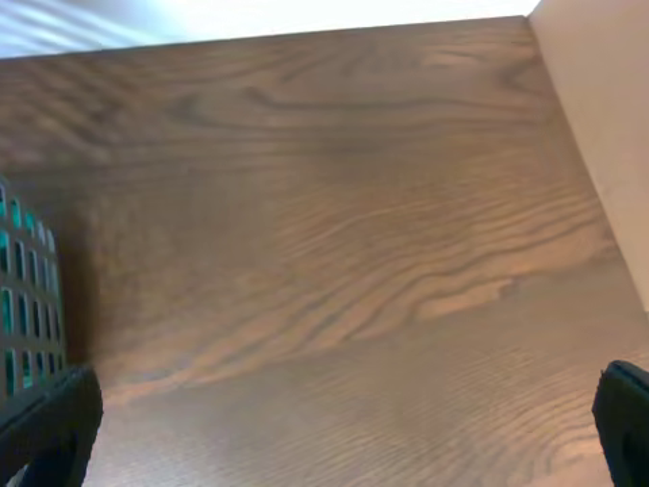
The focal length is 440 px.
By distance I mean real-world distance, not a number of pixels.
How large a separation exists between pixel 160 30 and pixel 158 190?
0.563 feet

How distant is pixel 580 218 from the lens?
1.657 ft

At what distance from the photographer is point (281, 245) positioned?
44.7 centimetres

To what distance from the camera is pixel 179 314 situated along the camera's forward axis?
1.369 feet

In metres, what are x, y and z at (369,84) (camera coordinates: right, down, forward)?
(0.054, -0.186, 0.510)

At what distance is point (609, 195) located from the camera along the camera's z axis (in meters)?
0.503

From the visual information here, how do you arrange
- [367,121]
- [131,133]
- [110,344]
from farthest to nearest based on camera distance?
[367,121], [131,133], [110,344]

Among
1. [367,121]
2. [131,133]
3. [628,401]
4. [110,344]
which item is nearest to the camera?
[628,401]

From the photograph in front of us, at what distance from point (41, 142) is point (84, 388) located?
433mm

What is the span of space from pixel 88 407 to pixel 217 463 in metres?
0.337

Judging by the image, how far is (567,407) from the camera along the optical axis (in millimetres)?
444

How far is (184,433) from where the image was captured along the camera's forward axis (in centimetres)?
39.2

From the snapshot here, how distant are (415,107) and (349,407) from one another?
34.1cm

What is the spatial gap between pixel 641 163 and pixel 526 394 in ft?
0.922

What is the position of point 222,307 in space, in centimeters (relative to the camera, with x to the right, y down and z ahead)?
(-9.6, 6.1, 42.4)

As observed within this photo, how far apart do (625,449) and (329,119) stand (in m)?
0.448

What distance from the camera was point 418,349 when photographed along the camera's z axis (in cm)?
43.9

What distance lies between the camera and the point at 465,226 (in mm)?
481

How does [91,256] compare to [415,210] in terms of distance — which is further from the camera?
[415,210]

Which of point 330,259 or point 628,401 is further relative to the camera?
point 330,259

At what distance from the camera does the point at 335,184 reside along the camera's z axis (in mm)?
472

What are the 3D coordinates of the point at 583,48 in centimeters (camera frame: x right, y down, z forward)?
(30.8, -23.3, 49.6)

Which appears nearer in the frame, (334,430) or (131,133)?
(334,430)
